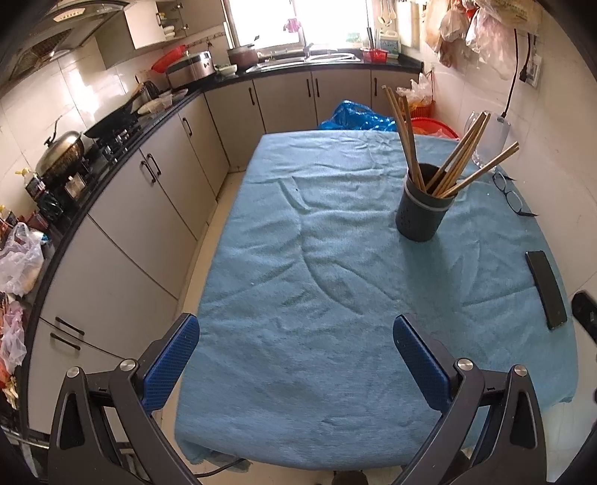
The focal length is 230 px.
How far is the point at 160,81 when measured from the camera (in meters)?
1.179

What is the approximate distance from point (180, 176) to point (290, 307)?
1.111m

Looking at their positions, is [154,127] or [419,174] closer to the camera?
[419,174]

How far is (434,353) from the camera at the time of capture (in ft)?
0.239

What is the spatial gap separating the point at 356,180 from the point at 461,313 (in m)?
0.309

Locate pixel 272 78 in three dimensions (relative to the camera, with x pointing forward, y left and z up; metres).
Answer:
(1.126, 0.147, 1.046)

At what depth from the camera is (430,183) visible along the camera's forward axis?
0.296 meters

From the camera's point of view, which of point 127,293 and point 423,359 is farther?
point 127,293

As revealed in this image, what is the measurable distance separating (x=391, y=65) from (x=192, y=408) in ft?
5.445

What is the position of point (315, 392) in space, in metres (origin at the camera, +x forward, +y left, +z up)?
(0.226, -0.022, -0.165)

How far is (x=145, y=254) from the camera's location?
845mm

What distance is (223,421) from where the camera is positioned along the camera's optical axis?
211 millimetres

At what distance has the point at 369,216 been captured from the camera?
371mm

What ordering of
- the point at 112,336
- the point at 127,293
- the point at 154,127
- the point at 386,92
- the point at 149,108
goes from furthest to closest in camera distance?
the point at 149,108 → the point at 154,127 → the point at 127,293 → the point at 112,336 → the point at 386,92

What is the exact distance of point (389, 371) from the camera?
229mm

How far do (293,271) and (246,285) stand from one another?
0.235ft

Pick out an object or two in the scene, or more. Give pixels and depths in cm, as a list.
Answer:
- desk (306, 373): 24.1 cm

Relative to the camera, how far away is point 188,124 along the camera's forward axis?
1096mm
